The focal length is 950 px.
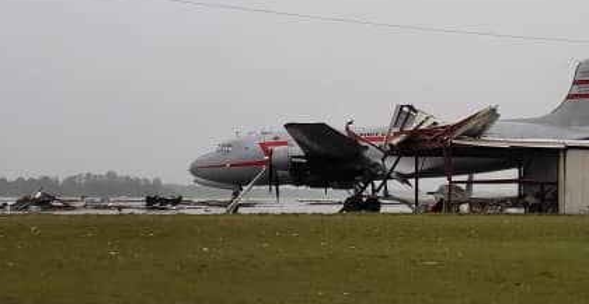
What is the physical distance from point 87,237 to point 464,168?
26418 mm

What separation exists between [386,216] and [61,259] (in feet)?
53.4

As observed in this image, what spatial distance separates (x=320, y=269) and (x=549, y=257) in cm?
438

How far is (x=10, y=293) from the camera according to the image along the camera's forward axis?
12.6 metres

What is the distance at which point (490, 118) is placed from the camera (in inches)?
1577

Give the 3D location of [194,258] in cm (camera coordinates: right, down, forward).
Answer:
(-165, 179, 1641)

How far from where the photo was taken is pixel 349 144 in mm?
40603

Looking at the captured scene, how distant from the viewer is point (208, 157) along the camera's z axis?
161 ft

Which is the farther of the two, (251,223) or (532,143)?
(532,143)

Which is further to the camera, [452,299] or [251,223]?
[251,223]

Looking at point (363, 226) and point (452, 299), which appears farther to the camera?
point (363, 226)

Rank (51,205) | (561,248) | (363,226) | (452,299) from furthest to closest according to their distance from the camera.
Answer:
1. (51,205)
2. (363,226)
3. (561,248)
4. (452,299)

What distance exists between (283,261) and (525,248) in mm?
5178

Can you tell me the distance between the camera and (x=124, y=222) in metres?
25.5

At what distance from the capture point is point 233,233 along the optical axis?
71.8 ft

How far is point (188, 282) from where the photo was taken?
44.3ft

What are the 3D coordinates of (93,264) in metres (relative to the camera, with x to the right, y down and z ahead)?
(-3.12, 1.77, 15.66)

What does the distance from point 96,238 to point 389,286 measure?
29.6 feet

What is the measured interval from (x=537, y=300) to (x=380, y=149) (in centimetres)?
3108

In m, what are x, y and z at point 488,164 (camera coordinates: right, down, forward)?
(8.97, 0.58, 43.25)

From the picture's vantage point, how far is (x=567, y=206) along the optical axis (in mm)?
37255

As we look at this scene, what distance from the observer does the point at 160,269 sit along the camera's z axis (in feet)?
49.1

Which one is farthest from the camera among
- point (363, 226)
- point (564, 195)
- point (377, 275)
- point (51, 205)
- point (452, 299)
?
point (51, 205)
